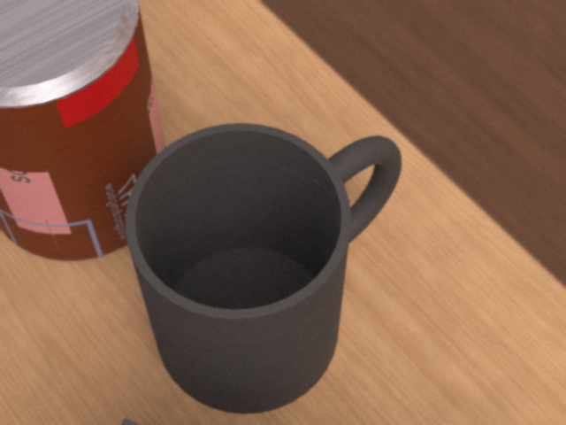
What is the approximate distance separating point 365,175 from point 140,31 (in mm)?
129

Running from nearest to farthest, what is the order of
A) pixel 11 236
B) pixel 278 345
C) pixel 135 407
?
pixel 278 345 → pixel 135 407 → pixel 11 236

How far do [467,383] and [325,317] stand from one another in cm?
7.8

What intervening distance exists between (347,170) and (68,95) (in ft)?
0.305

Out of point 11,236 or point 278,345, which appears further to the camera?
point 11,236

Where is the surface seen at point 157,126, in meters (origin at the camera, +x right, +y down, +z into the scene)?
(-0.047, -0.032, 0.369)

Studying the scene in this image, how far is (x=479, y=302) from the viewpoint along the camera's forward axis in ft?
1.261

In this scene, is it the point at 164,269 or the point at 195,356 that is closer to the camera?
the point at 195,356

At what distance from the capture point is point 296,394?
0.360 metres

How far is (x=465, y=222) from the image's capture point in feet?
1.320

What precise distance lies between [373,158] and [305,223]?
40mm

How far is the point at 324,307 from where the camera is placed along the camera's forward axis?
312 mm

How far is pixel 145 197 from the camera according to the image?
0.317 meters

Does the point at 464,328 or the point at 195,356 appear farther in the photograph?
the point at 464,328

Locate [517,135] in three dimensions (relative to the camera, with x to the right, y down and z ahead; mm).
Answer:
(323, -107, 1367)

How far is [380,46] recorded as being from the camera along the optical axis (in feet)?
4.746

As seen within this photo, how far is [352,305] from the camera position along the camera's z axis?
38.4 centimetres

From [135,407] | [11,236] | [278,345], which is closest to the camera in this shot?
[278,345]

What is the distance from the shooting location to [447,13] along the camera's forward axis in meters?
1.478

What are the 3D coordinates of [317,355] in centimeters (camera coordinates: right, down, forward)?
(1.2, 4.9, 34.3)

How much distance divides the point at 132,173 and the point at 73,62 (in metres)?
0.065

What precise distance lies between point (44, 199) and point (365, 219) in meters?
0.117

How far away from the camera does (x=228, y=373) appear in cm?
32.7
